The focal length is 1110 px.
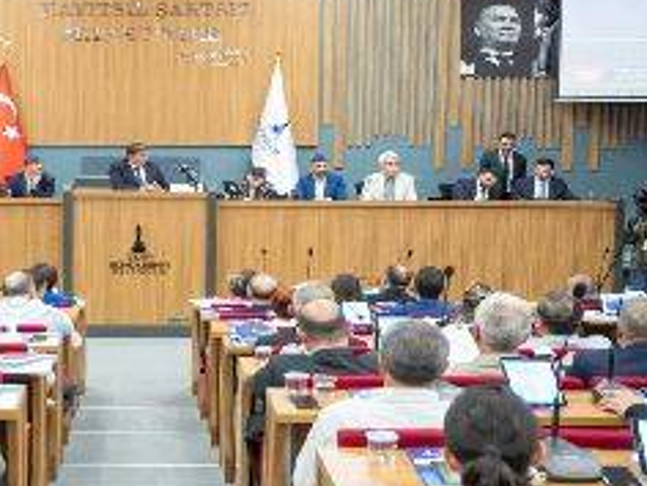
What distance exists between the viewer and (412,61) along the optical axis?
12.9 meters

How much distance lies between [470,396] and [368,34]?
1053 centimetres

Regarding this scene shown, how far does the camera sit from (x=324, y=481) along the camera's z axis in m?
3.23

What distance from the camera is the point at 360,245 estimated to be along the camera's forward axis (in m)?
9.86

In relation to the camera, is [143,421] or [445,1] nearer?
[143,421]

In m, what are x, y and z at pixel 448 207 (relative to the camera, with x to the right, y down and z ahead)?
(1.06, -0.32, 10.00)

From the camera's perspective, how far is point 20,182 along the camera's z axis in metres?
10.1

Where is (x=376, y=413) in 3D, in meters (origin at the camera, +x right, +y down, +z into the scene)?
(0.16, 0.53, 3.60)

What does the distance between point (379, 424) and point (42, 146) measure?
9362 mm

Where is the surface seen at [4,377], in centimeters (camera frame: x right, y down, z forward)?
(-135, 57, 459)

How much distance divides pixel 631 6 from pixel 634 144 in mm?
1789

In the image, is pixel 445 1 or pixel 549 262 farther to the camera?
pixel 445 1

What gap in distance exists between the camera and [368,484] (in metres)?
3.09

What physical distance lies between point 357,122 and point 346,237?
11.0 ft

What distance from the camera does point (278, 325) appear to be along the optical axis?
603cm

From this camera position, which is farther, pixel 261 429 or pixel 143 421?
pixel 143 421

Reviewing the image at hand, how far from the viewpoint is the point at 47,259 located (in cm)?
942

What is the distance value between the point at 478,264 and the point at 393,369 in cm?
652

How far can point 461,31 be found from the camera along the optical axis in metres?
13.0

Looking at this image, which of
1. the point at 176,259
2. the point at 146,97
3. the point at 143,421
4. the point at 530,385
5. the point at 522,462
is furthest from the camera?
the point at 146,97

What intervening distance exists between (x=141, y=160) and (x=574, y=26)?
511 cm

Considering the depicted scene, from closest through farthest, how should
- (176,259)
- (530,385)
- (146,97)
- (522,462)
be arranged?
1. (522,462)
2. (530,385)
3. (176,259)
4. (146,97)

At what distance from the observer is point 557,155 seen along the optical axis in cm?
1339
